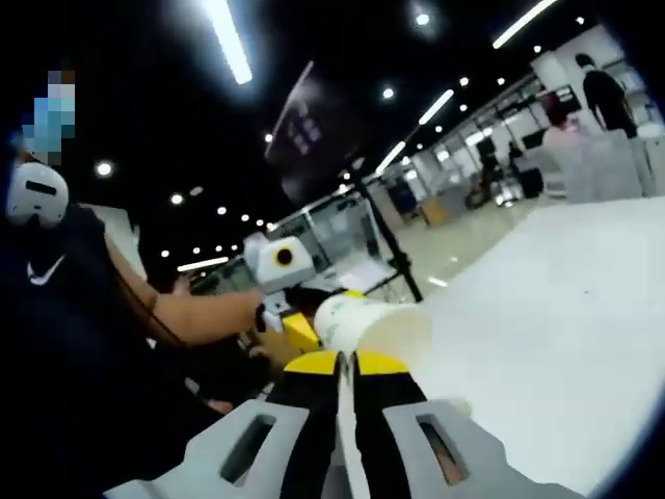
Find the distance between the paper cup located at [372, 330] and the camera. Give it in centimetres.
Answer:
12.7 centimetres from the camera.
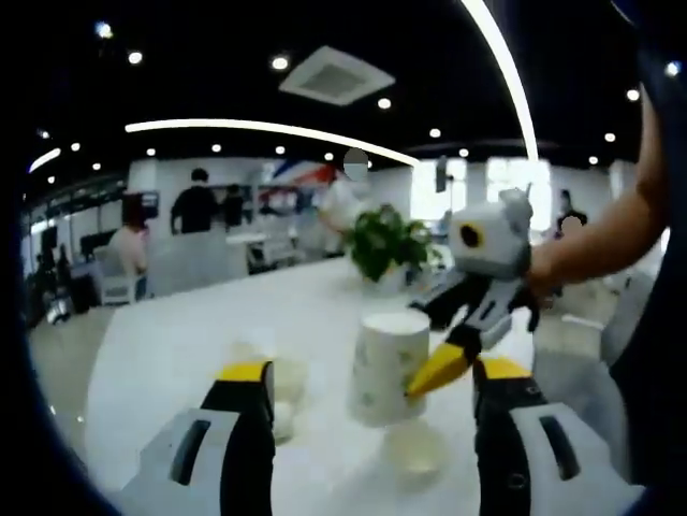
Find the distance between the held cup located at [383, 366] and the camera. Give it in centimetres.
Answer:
14.2 centimetres from the camera.
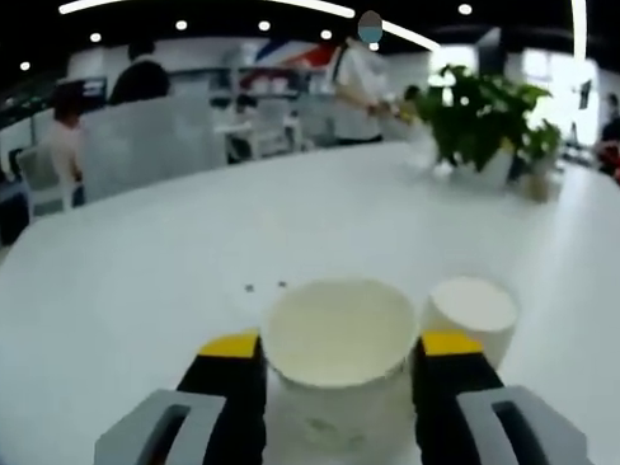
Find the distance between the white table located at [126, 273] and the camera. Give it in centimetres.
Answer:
29.2 centimetres from the camera.
